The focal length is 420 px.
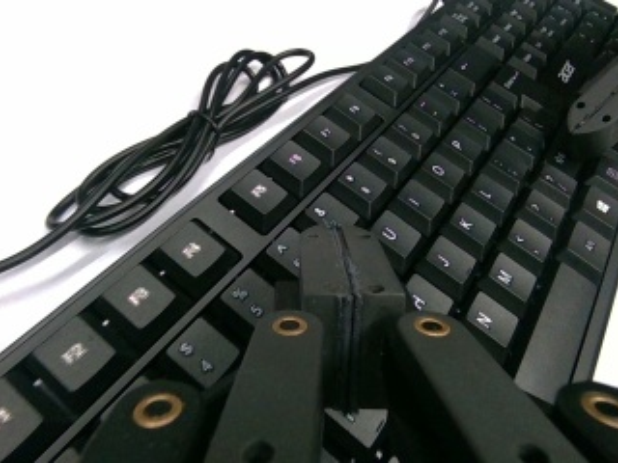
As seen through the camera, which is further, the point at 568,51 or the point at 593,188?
the point at 568,51

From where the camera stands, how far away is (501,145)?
0.567 ft

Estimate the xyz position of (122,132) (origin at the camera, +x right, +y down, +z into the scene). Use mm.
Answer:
(-74, -39, 164)

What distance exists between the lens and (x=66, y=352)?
9.6 centimetres

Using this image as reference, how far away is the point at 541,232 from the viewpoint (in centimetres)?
15.2

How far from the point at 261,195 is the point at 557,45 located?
0.207m

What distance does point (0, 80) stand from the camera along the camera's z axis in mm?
166

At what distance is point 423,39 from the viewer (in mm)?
203

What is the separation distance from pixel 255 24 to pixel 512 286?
0.588 ft

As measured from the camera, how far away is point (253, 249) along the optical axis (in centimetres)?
12.5

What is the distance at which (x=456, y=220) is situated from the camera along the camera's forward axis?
145 mm

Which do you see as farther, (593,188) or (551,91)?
(551,91)

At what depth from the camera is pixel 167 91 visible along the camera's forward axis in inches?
7.12

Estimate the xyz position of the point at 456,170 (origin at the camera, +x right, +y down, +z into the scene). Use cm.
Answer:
(5.5, -2.3, 15.9)

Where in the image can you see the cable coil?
(180,145)

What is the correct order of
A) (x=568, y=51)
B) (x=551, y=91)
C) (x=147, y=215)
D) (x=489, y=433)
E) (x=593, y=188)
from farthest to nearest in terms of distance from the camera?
(x=568, y=51) > (x=551, y=91) > (x=593, y=188) > (x=147, y=215) > (x=489, y=433)

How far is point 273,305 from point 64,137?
0.110 m
